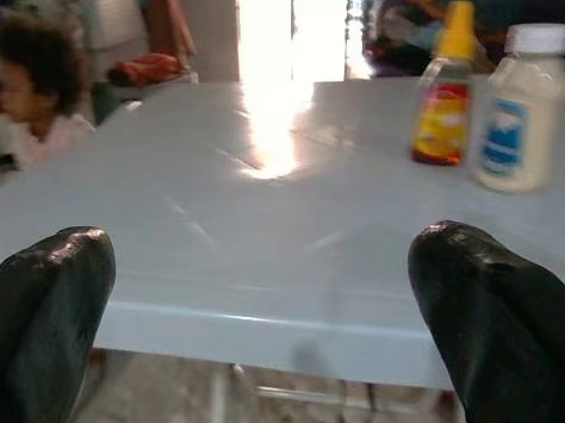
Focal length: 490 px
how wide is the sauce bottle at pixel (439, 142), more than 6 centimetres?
No.

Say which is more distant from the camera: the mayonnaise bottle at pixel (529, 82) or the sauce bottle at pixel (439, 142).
The sauce bottle.

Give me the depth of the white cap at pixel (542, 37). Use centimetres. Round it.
35 centimetres.

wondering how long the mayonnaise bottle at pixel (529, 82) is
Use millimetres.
129 millimetres.

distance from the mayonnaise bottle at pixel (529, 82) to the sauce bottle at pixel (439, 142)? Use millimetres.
103 millimetres.

